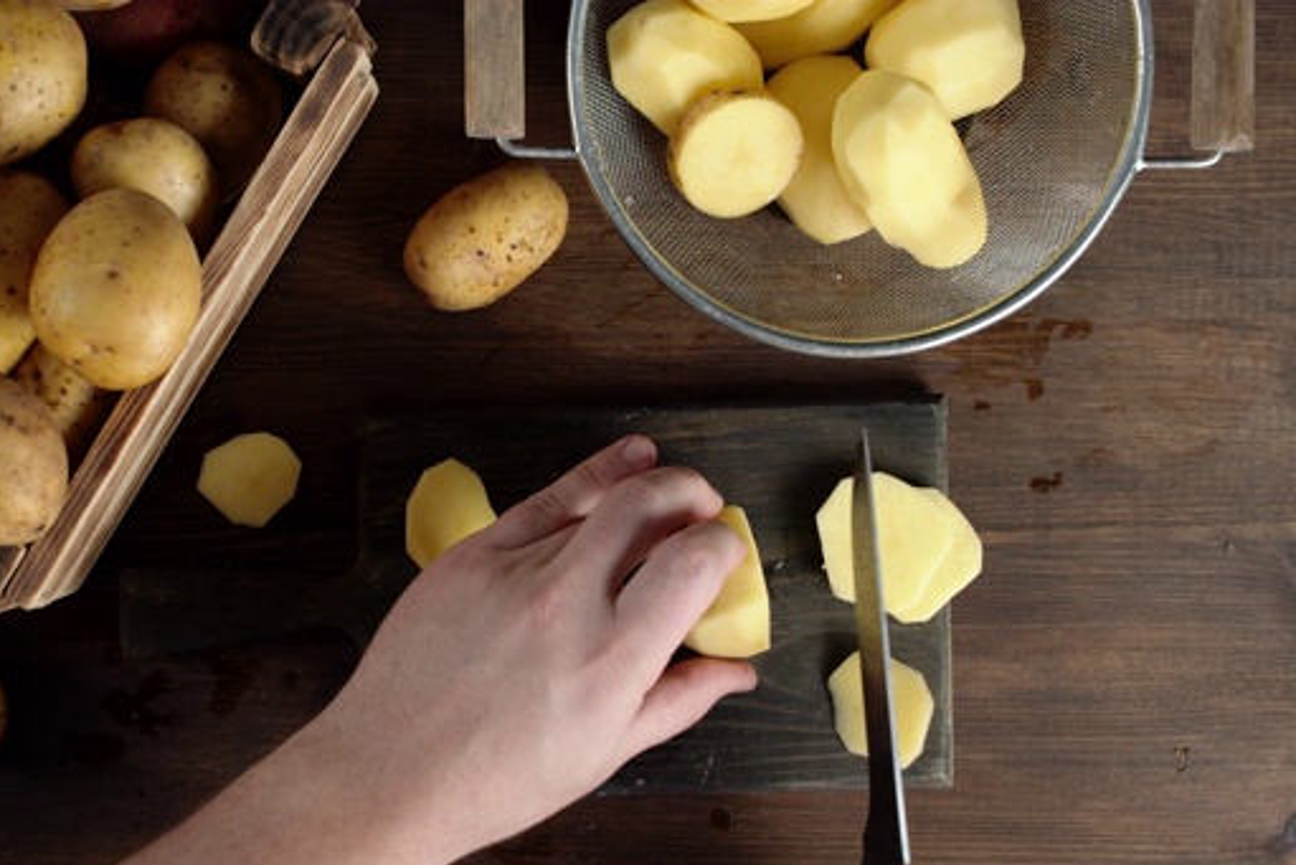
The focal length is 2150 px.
* **the cutting board at [554, 445] width, estimated:** 13 cm
* **estimated width of the potato slice at [909, 168]:** 4 cm
* **real distance the cutting board at [554, 445] to the potato slice at [909, 168]:** 17 cm
* **the cutting board at [554, 445] size along longest axis:** 29 cm
* **the potato slice at [909, 168] overall length:** 7 cm
* **the cutting board at [554, 445] camera depth:** 77 cm
